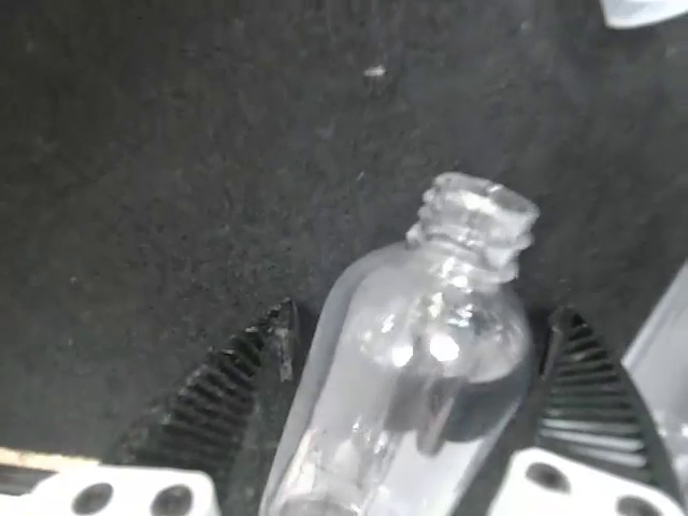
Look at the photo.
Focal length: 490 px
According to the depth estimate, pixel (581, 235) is 0.112 meters from the camera.
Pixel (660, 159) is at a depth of 0.105 meters.
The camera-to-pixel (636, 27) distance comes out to 0.094 meters.
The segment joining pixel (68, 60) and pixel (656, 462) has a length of 0.129 meters.
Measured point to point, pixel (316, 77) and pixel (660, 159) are 0.075 meters apart.
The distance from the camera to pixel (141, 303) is 0.121 meters.
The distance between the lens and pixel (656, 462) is 0.078 meters.
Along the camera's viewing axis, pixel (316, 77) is 0.099 meters out.
